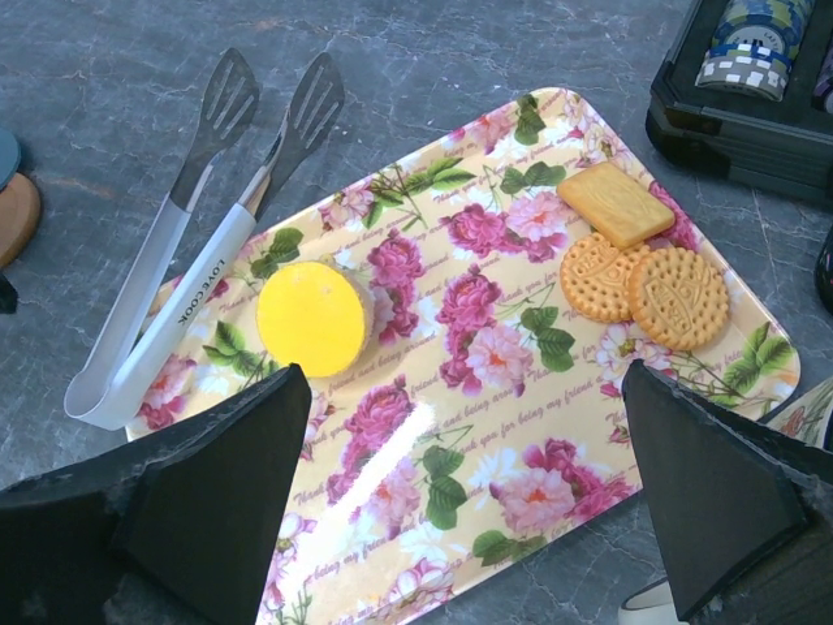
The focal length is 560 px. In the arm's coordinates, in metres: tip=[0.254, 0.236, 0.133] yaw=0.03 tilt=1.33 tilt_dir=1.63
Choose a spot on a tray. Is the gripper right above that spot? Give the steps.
Tray: pixel (467, 456)
Where the gripper would land: (506, 462)
Gap right in the image ≈ -0.018 m
Gap up in the image ≈ 0.004 m
Image right, in the arm's axes = (cos(yaw), sin(yaw)) = (cos(0.03), sin(0.03)) = (1.000, 0.030)
Image up, in the arm's axes = (-sin(yaw), cos(yaw)) = (-0.030, 1.000)
Move = gap right × image right + gap up × image up = -0.018 × (1.000, 0.030) + 0.004 × (-0.030, 1.000) = (-0.018, 0.003) m
Goal = tip + move = (0.254, 0.236) + (-0.018, 0.003) = (0.236, 0.239) m
Distance to move = √((-0.018)² + 0.003²) = 0.018 m
Lined up (within 0.02 m)? 0.018 < 0.02, so yes
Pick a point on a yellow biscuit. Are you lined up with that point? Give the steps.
Yellow biscuit: pixel (601, 194)
Where the gripper would land: (506, 462)
Gap right in the image ≈ 0.054 m
Gap up in the image ≈ 0.129 m
Image right, in the arm's axes = (cos(yaw), sin(yaw)) = (cos(0.03), sin(0.03)) = (1.000, 0.030)
Image up, in the arm's axes = (-sin(yaw), cos(yaw)) = (-0.030, 1.000)
Move = gap right × image right + gap up × image up = 0.054 × (1.000, 0.030) + 0.129 × (-0.030, 1.000) = (0.050, 0.131) m
Goal = tip + move = (0.254, 0.236) + (0.050, 0.131) = (0.304, 0.367) m
Distance to move = √(0.050² + 0.131²) = 0.140 m
Lined up (within 0.02 m)? 0.140 ≥ 0.02, so no
